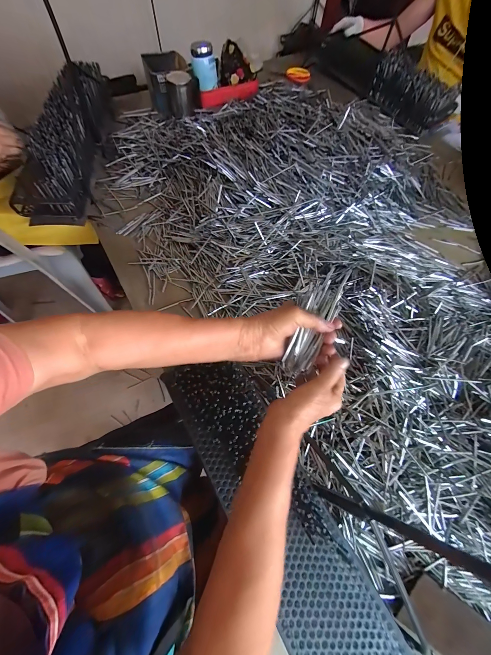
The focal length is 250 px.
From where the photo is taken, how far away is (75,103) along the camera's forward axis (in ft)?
2.266

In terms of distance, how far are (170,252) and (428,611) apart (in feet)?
2.823

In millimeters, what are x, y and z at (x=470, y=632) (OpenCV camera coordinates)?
(351, 476, 392)

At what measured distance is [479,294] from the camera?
26.52 inches

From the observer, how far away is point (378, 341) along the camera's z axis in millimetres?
534

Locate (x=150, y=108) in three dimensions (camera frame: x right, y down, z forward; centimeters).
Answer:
(-33.3, -76.7, 88.3)

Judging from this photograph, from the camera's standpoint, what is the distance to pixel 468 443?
463 mm

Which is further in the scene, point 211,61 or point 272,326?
point 211,61

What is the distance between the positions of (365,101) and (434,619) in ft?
5.044

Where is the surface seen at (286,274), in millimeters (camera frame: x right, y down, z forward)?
(108, -139, 663)

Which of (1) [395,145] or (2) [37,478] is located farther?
(1) [395,145]

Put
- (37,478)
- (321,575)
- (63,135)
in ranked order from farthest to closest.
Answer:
(63,135) > (321,575) > (37,478)

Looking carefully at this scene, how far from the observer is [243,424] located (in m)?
0.408

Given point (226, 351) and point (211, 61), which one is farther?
point (211, 61)

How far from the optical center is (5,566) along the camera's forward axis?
16.7cm

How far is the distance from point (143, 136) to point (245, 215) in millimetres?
454

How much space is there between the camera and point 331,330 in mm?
337

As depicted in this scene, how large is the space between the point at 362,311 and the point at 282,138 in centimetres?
51.5

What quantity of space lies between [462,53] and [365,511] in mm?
1680

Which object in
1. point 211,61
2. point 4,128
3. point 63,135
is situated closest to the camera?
point 4,128

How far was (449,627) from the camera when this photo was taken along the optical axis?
398 mm

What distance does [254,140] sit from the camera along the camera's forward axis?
68.8cm

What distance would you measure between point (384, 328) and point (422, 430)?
214 mm
